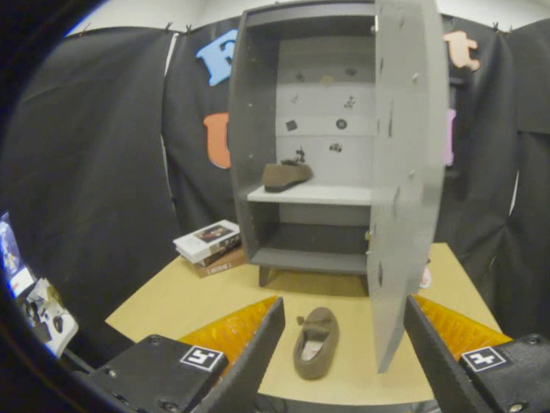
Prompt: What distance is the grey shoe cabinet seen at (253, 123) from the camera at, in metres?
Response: 0.313 metres

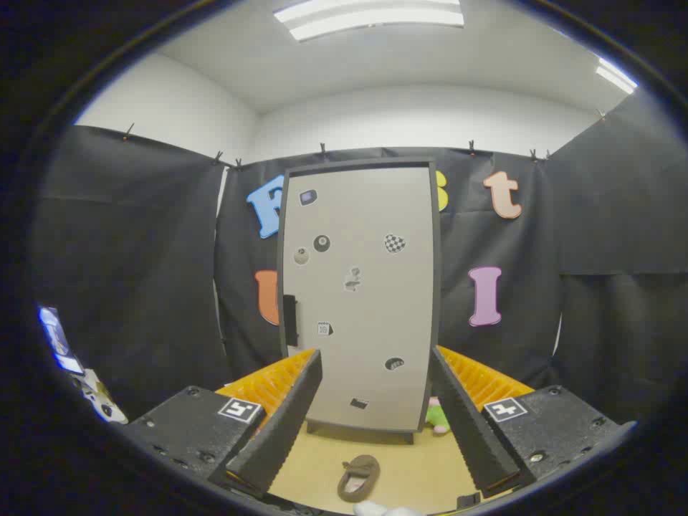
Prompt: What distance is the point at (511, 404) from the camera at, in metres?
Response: 0.051 metres

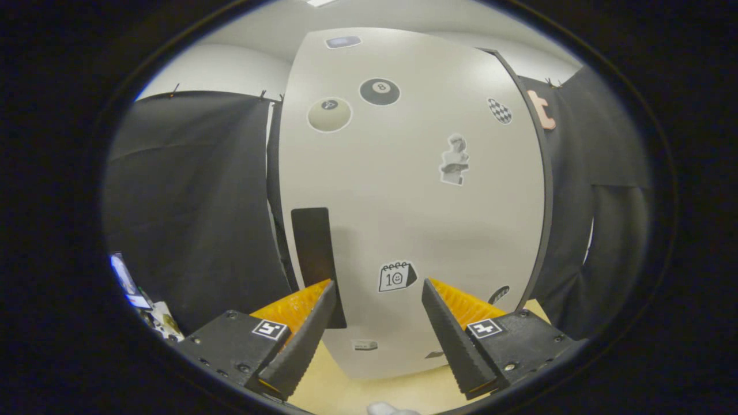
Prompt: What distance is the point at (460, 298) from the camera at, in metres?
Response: 0.106 metres

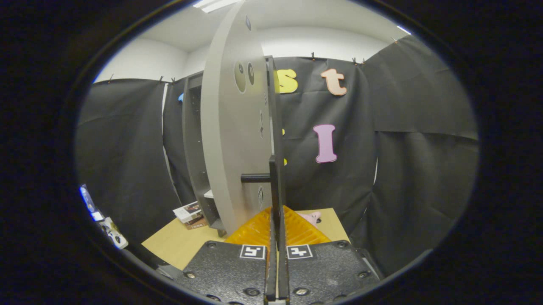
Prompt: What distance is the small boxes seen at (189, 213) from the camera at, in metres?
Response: 0.306 metres

